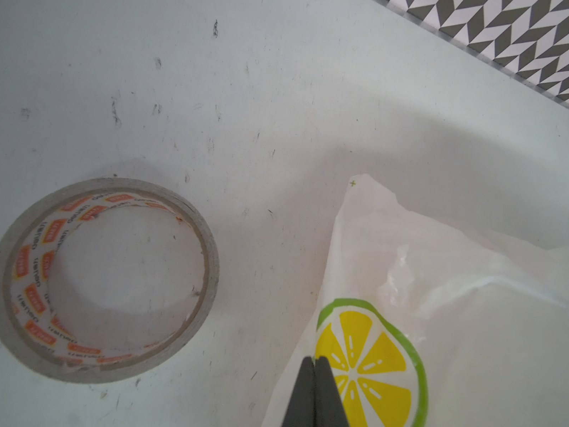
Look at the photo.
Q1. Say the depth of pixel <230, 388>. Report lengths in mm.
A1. 144

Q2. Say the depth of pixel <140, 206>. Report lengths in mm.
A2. 154

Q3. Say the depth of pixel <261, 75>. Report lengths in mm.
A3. 203

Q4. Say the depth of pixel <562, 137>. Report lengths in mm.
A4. 327

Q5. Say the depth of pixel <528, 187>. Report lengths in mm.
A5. 274

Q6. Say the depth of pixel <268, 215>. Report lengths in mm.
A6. 176

